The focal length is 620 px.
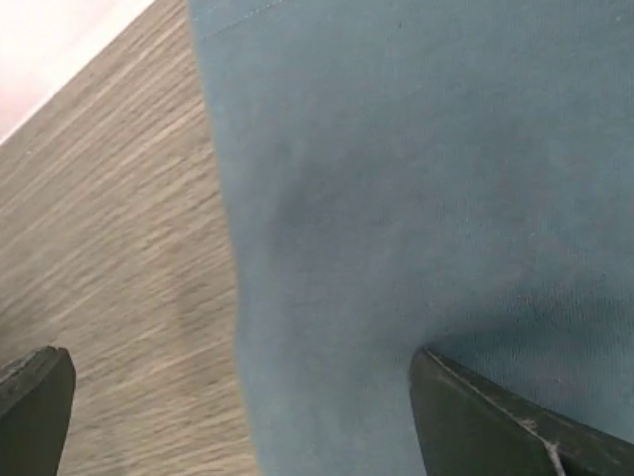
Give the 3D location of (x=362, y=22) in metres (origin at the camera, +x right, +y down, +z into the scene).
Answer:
(0.011, -0.055, 0.165)

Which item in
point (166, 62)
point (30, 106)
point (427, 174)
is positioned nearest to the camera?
point (427, 174)

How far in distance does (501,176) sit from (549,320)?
34 mm

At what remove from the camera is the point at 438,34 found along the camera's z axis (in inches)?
6.10

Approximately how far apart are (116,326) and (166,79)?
0.289 feet

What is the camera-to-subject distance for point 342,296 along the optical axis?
0.168 meters

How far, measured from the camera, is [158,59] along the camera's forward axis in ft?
0.671

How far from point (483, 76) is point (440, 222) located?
0.035 meters

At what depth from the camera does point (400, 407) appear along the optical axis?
0.159m

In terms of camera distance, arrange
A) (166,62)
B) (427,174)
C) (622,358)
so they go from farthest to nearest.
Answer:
(166,62)
(427,174)
(622,358)

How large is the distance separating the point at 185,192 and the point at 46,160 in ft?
0.254

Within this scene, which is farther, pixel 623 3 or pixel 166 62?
pixel 166 62

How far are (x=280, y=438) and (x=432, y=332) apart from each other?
0.058m

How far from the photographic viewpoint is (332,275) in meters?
0.169

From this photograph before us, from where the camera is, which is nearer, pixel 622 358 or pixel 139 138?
pixel 622 358

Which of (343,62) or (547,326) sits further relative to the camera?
(343,62)

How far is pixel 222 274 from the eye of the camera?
0.191 m

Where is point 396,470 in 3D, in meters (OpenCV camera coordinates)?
(0.020, 0.060, 0.160)

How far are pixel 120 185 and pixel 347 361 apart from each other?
0.343ft

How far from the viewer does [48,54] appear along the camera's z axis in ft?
0.700

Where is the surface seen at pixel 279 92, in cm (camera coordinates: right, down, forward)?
(-1.1, -4.1, 17.9)

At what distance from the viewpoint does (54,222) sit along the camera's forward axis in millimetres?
237

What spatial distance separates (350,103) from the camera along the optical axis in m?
0.167
